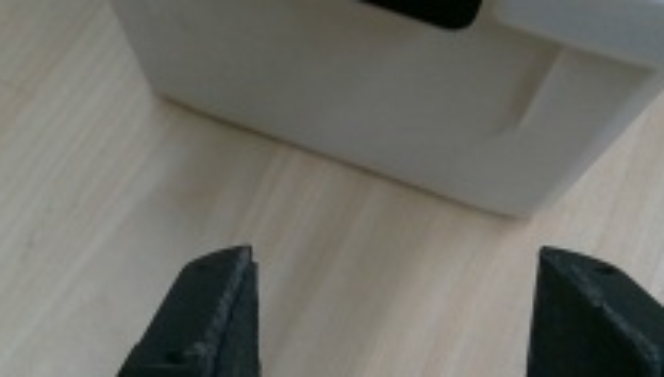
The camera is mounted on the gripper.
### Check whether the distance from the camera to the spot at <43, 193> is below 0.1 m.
Nope.

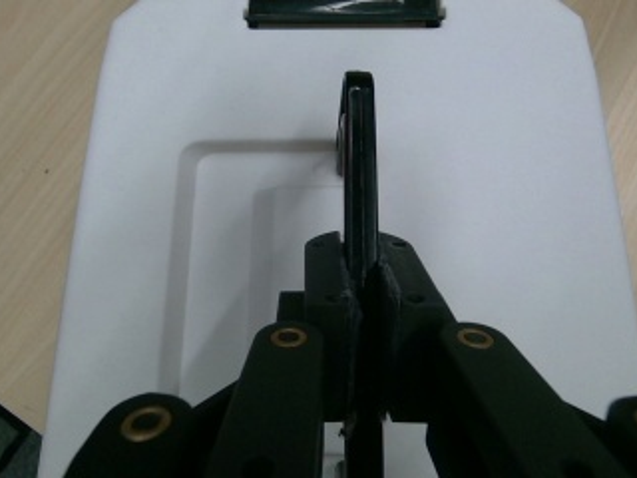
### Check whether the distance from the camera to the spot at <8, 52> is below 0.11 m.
Nope.

